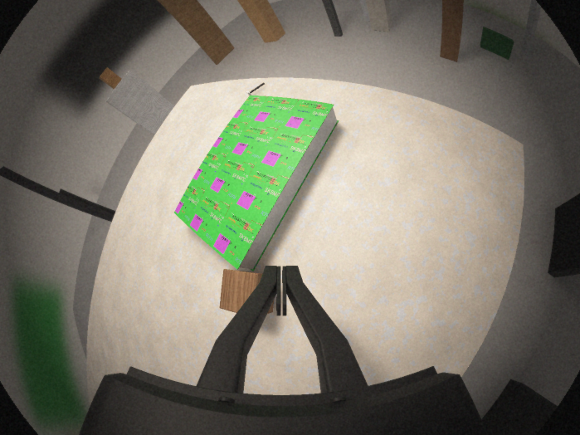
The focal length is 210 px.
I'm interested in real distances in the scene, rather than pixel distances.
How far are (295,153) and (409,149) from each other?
0.138m

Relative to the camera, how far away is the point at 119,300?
34.9 cm

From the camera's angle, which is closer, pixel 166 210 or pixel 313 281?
pixel 313 281

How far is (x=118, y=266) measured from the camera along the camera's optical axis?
0.381m

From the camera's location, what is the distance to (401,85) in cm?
112.7

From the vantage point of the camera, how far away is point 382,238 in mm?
195

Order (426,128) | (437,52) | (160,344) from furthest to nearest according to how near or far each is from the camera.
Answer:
(437,52), (160,344), (426,128)

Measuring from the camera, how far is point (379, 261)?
18.9 centimetres

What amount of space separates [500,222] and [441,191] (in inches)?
3.36

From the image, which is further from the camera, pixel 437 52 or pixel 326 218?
pixel 437 52

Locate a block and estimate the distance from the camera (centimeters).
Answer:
(238,289), 19.1 centimeters

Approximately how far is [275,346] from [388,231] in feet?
0.582

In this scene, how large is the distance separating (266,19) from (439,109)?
2.694m

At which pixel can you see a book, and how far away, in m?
(255,174), 0.238 m

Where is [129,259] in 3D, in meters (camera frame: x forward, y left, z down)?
(0.362, 0.364, 0.096)

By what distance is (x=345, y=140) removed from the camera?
0.797 ft

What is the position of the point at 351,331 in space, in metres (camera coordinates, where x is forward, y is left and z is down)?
(0.179, -0.062, 0.115)

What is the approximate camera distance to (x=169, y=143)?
42.2cm

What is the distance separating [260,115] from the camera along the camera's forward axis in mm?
269
